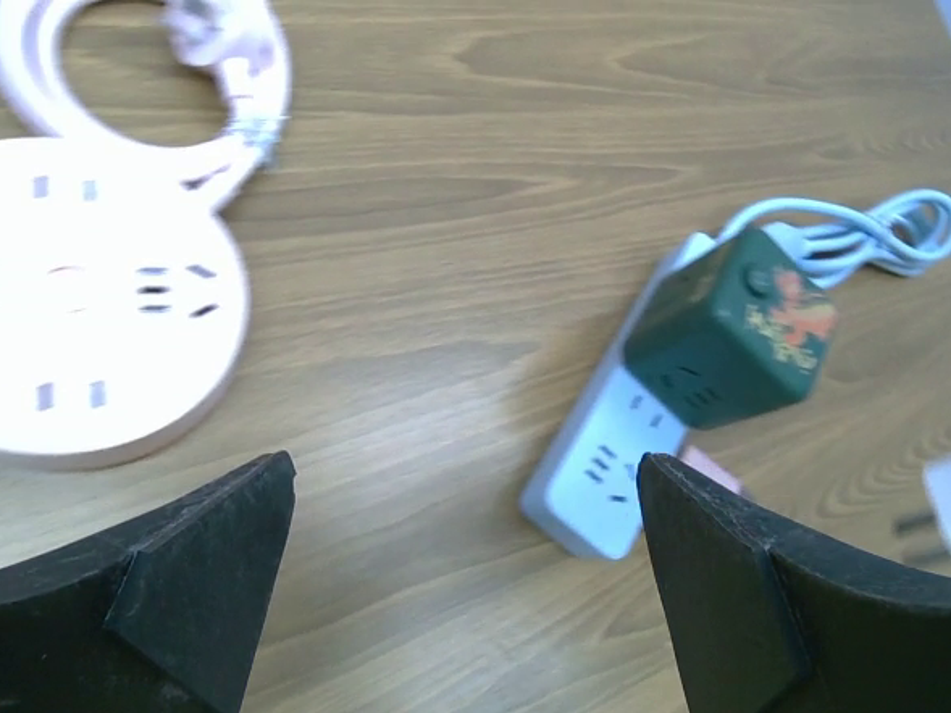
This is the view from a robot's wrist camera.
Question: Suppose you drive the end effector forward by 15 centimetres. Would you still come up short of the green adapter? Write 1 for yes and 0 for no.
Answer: 0

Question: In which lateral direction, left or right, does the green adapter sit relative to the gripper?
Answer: Right

